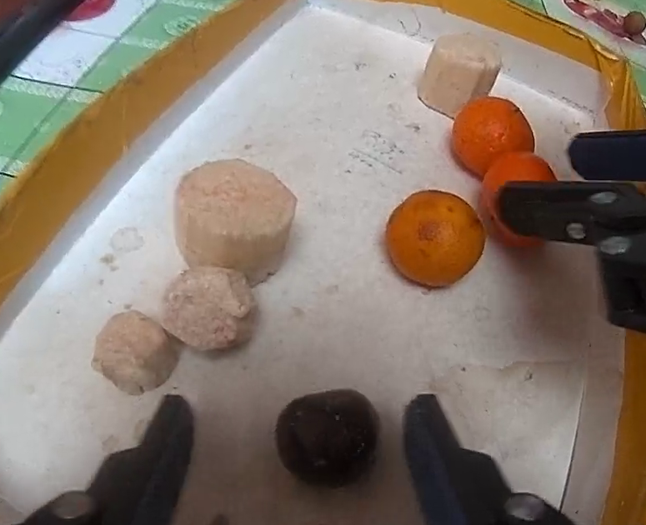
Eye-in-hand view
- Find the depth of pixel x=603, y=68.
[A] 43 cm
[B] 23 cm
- B
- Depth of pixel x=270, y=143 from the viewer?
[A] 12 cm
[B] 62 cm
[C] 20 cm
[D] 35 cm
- C
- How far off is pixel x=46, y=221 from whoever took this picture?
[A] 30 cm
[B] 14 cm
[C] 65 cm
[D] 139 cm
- B
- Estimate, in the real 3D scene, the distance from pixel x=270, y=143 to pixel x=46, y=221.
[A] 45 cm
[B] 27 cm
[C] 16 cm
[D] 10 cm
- D
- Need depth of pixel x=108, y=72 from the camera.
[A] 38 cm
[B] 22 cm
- B
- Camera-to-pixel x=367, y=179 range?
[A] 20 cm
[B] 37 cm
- A
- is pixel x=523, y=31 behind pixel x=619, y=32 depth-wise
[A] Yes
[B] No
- B
